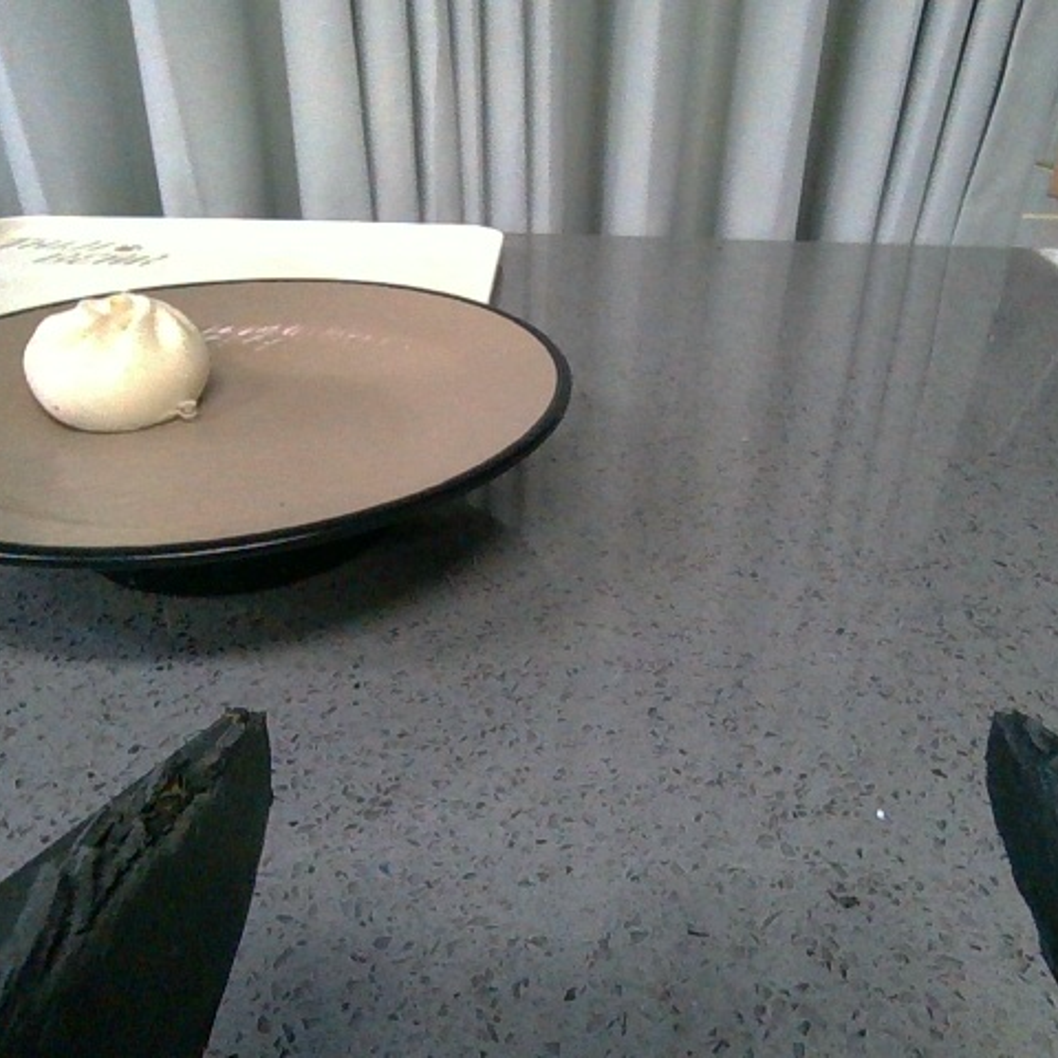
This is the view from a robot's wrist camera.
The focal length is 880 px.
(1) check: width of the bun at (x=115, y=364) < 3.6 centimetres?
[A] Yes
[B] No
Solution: B
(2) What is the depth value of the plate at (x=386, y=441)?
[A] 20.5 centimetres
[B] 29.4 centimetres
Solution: B
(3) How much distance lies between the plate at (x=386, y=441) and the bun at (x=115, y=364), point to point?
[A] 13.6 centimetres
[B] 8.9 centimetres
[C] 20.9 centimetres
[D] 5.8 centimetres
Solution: B
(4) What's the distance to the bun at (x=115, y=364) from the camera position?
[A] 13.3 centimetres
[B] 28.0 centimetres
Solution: B
